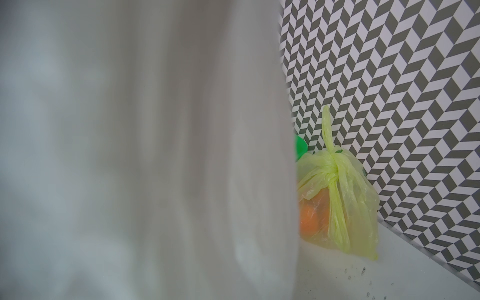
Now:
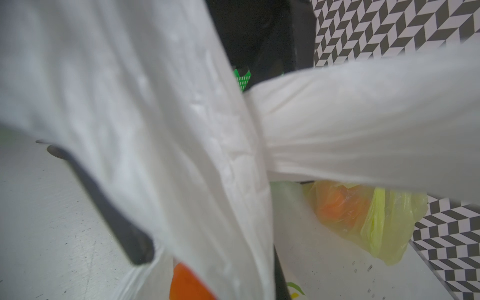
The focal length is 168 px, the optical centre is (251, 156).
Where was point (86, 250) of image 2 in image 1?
out of view
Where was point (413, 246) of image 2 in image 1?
[397, 235]
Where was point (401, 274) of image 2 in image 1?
[398, 269]
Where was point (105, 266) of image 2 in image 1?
out of view
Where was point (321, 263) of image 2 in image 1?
[313, 279]
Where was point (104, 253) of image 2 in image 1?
out of view
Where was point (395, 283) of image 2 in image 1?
[393, 279]
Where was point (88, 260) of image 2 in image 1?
out of view
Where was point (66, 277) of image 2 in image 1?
out of view
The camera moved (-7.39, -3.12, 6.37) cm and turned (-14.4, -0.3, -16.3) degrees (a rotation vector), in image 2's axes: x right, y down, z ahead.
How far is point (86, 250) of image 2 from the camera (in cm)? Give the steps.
Same point in image 1: out of view, so can't triangulate
Depth by eye ≈ 26.0 cm
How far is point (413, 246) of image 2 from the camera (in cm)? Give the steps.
Same point in image 1: (397, 235)
Lens distortion: small, but non-square pixels can throw off triangulation
Depth by eye ≈ 40.9 cm
